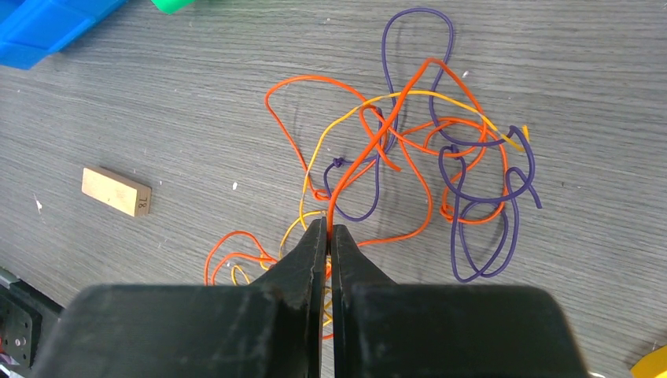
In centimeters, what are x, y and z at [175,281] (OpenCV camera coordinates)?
(-13.8, 7.8, 29.1)

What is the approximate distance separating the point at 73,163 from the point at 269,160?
0.783 feet

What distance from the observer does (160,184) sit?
290mm

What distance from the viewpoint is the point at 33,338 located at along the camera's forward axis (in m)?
0.383

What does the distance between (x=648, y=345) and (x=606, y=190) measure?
0.075 metres

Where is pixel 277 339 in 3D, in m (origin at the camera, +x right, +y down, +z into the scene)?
(-0.007, 0.018, 0.042)

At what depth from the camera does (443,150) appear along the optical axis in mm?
191

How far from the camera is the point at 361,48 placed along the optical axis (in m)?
0.208

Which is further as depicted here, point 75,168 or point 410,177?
point 75,168

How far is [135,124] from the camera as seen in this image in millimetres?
297

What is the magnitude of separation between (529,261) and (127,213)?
11.86 inches

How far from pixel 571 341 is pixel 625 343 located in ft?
0.616

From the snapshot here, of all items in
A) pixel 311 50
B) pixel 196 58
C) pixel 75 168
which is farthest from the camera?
pixel 75 168

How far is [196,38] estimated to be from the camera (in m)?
0.262

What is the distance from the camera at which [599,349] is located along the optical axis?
0.169 m

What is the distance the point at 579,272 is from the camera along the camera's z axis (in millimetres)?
170

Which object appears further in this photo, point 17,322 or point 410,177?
point 17,322

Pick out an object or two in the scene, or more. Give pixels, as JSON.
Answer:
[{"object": "orange strand", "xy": [378, 134]}]
